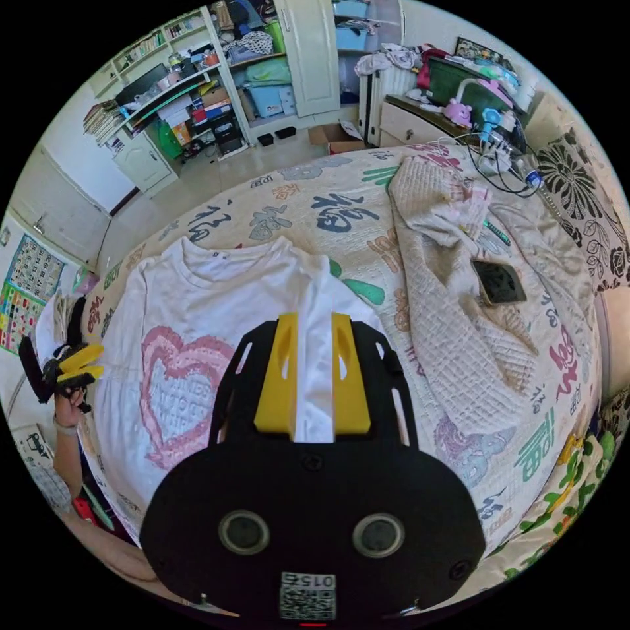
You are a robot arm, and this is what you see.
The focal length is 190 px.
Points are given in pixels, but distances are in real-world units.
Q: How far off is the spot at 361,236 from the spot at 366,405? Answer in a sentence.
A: The direct distance between the spot at 366,405 and the spot at 361,236 works out to 0.251 meters.
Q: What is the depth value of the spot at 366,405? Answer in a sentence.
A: The spot at 366,405 lies at roughly 0.063 meters from the camera.
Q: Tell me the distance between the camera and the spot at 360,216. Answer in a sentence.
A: Relative to the camera, the spot at 360,216 sits at a depth of 0.270 meters.
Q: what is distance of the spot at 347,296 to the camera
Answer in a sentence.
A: The spot at 347,296 lies at roughly 0.228 meters from the camera.
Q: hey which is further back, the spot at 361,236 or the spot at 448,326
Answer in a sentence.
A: When the spot at 361,236 and the spot at 448,326 are compared by camera distance, the farther is the spot at 361,236.
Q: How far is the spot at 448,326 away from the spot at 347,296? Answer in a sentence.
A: The spot at 448,326 and the spot at 347,296 are 0.124 meters apart.
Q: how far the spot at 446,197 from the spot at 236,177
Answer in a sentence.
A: The vector from the spot at 446,197 to the spot at 236,177 has a length of 1.237 meters.
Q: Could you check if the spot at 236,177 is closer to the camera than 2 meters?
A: Yes.
